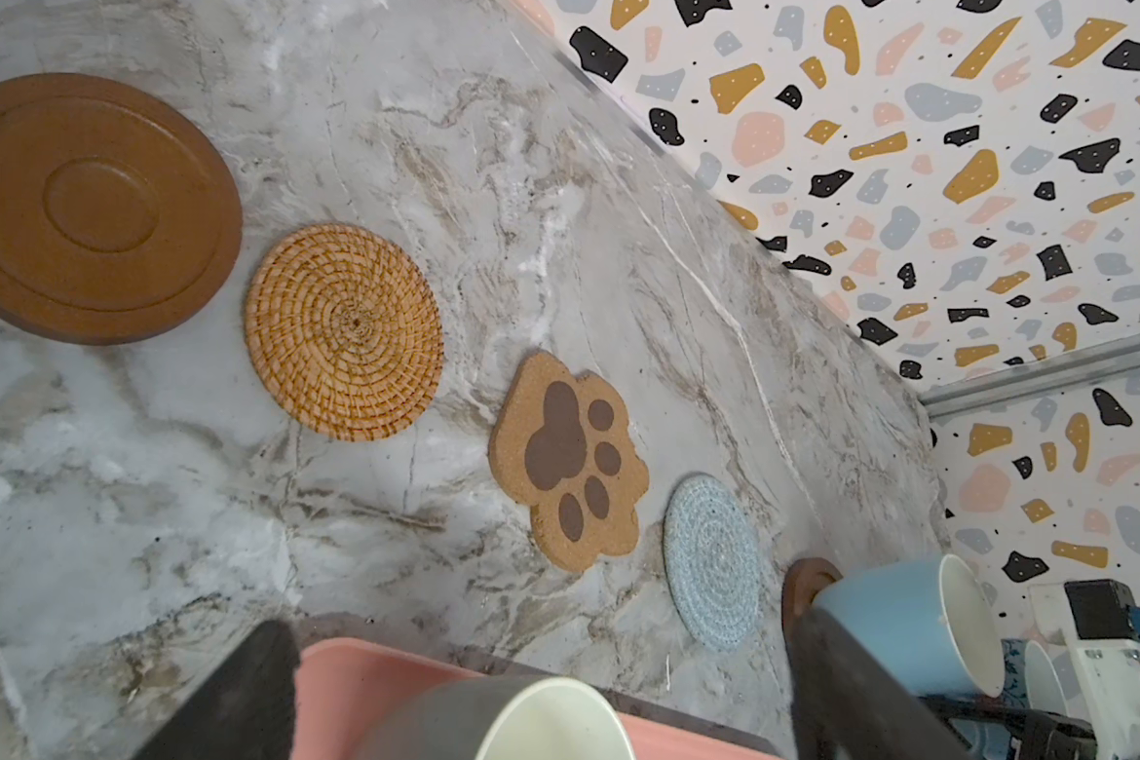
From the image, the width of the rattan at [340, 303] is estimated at 0.102 meters.
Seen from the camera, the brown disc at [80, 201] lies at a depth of 0.266 meters.
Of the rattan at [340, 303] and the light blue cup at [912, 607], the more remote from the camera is the light blue cup.
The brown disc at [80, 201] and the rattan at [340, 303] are 0.116 meters apart.
